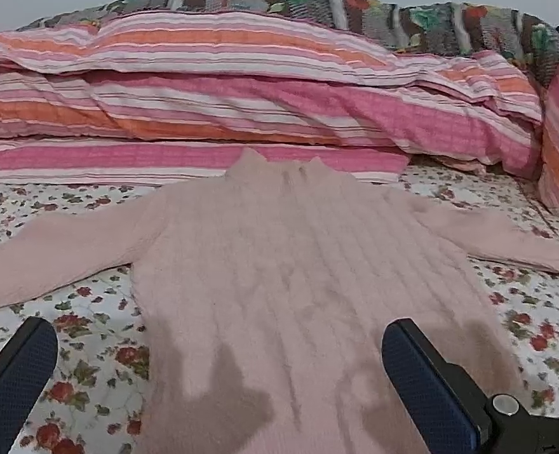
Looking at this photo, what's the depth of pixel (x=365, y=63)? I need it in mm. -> 598 mm.
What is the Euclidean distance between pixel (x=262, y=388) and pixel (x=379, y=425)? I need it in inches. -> 3.8 in.
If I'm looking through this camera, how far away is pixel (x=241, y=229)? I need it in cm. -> 46.2 cm.
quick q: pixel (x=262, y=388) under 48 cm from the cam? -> Yes.
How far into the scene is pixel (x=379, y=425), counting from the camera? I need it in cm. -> 26.4 cm.
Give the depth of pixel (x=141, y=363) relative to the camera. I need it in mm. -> 281 mm.
